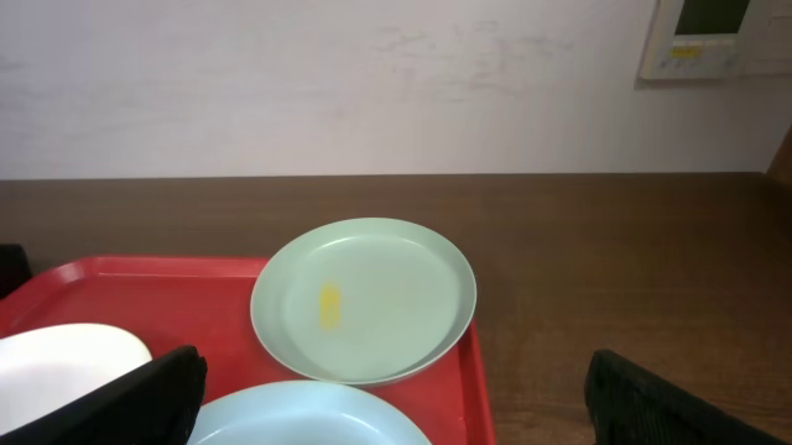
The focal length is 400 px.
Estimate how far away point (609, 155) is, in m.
0.60
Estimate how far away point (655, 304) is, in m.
0.35
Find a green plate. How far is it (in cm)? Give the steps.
Location: (364, 300)
Edge pixels: (251, 301), (474, 301)
Size in pixels = 474 - 251 = 223 px
Actual size ≈ 18.3 cm
Distance = focal length × actual size / size in pixels = 400 × 18.3 / 223 = 32.8 cm
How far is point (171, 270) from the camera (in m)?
0.40
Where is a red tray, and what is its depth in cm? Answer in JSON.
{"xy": [175, 298], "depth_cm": 37.3}
